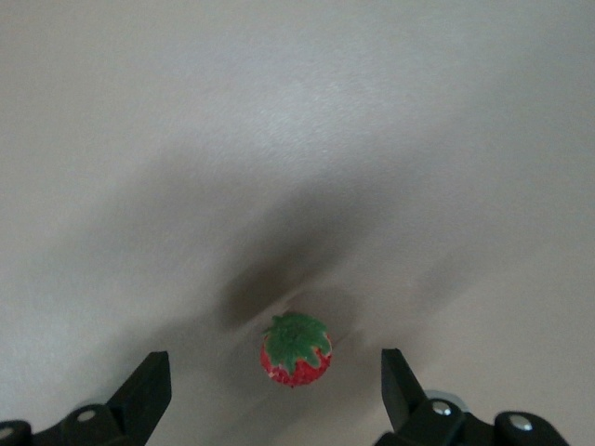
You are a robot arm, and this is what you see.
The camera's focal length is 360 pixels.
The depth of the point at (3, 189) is 0.159 meters.
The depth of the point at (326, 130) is 0.164 meters.
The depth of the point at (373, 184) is 0.169 meters.
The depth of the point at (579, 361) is 0.188 meters.
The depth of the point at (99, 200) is 0.163 meters.
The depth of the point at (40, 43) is 0.152 meters.
